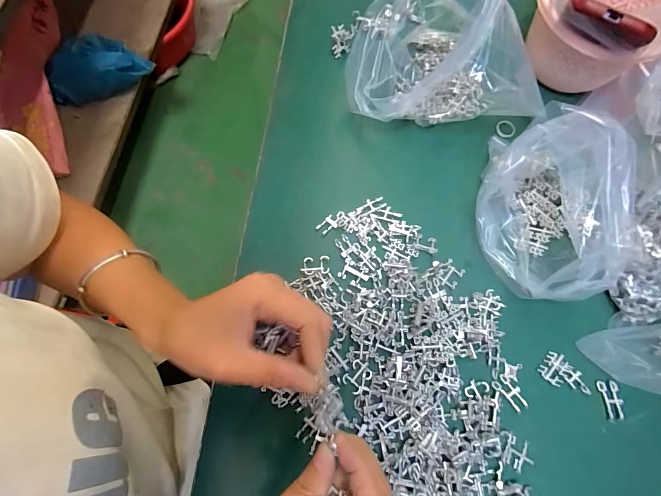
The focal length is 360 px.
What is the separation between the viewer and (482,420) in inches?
12.81

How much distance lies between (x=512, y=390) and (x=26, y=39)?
1.36m

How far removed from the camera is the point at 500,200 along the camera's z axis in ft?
1.20

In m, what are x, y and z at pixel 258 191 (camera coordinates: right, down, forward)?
(-0.078, -0.061, 0.392)

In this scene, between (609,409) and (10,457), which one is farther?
(609,409)

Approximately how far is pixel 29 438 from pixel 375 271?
0.916 feet

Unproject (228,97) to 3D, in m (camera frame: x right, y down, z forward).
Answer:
(-0.361, -0.537, 1.277)

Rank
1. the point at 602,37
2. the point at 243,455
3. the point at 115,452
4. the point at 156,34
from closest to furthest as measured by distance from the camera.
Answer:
the point at 115,452
the point at 243,455
the point at 602,37
the point at 156,34

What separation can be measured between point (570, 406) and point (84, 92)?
4.124 ft

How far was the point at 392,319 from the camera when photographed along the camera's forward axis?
349 mm

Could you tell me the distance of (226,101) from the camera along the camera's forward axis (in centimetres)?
127.7

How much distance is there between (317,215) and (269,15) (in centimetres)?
130.3

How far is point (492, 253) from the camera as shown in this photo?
0.36 m

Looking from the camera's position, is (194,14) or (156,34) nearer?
(156,34)

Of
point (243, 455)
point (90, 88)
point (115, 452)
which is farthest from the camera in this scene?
point (90, 88)

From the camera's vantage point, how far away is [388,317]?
34.7 centimetres

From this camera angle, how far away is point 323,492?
0.638ft

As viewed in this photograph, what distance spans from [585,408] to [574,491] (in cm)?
7.2

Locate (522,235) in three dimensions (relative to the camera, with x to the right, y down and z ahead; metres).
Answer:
(0.204, -0.013, 0.383)

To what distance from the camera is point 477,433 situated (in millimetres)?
322

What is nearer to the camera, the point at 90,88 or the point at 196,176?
the point at 90,88

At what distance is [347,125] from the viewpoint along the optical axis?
1.427 ft

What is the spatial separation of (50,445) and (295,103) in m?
0.38
